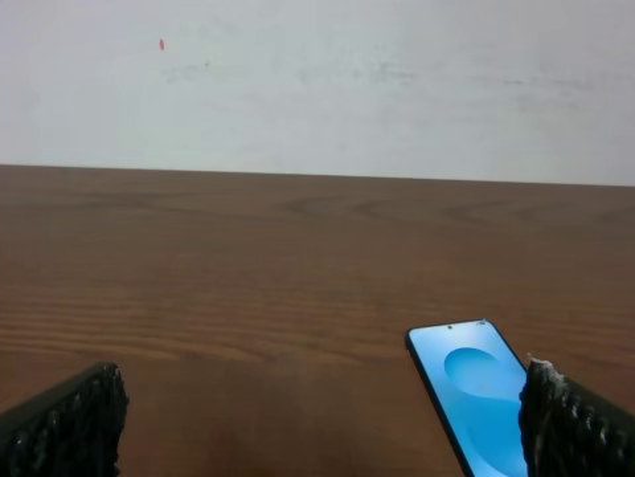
**Question:** Could you estimate how far the spot at pixel column 197, row 166 is from the camera in millimetres? Format: JSON
**Answer:** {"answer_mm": 626}

**Question:** Which sits closer to the camera, the spot at pixel column 203, row 338 or the spot at pixel column 420, row 432, in this frame? Format: JSON
**Answer:** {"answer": "spot at pixel column 420, row 432"}

**Question:** Tell me the distance from the viewpoint to the spot at pixel column 397, row 200. Report lengths in millimetres. Format: JSON
**Answer:** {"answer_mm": 560}

